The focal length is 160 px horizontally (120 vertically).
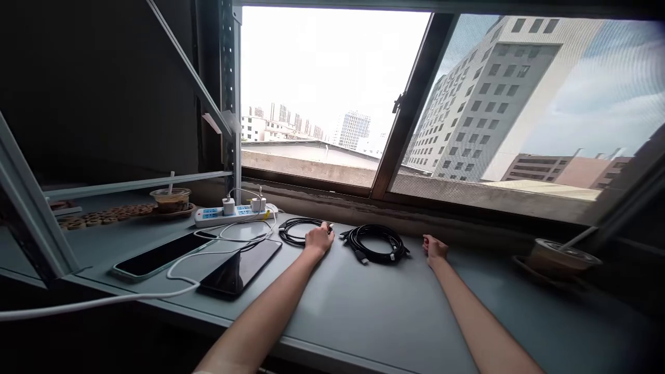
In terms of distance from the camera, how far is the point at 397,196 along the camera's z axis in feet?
1.981

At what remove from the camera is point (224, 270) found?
0.311 meters

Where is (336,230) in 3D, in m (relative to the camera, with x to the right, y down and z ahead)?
(0.014, 0.178, 0.517)

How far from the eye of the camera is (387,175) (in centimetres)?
57.0

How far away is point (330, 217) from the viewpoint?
0.617 metres

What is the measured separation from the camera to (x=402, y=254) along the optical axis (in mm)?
434

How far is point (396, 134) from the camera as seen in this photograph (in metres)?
0.520

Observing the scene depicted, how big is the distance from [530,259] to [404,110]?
64.6 centimetres

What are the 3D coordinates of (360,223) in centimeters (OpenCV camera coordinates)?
(10.2, 17.1, 59.3)

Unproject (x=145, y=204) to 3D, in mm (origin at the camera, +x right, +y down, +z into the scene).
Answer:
(-727, 85, 635)

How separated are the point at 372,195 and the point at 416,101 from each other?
40.7 centimetres

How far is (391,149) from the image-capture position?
1.762 ft

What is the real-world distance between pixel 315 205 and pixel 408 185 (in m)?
1.826

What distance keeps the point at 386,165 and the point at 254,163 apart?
2.272 m

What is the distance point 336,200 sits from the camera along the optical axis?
0.624 meters

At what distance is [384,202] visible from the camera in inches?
23.83
